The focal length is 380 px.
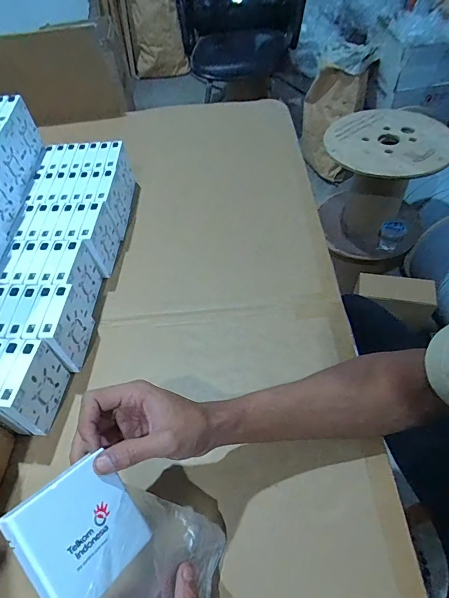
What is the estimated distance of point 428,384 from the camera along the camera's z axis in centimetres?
38.6

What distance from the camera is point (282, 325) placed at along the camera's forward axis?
527 mm

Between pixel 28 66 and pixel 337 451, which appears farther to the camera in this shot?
pixel 28 66

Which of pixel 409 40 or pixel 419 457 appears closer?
pixel 419 457

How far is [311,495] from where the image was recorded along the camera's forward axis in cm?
38.9

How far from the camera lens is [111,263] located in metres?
0.614

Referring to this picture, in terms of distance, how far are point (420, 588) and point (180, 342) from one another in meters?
0.371

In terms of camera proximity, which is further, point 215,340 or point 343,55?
point 343,55

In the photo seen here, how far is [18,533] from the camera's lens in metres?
0.235

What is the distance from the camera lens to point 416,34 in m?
1.608

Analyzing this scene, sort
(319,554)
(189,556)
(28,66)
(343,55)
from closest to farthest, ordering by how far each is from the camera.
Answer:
(189,556) < (319,554) < (28,66) < (343,55)

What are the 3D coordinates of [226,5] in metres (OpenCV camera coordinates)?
(0.008, -1.348, 1.849)

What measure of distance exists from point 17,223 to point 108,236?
13.5cm

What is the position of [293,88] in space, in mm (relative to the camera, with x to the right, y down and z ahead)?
(417, -1277, 2421)

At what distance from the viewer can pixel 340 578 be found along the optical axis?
349mm

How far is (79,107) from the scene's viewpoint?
90.2 centimetres

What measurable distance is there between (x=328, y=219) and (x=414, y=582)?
1.070m

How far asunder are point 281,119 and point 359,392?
69.5cm

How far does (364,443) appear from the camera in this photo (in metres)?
0.408

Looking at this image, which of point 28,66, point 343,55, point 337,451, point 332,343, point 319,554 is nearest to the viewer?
point 319,554

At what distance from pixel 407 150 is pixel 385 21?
0.996 m

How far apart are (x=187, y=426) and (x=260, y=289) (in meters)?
0.301

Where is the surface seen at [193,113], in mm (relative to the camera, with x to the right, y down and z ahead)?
(-73, -433, 917)
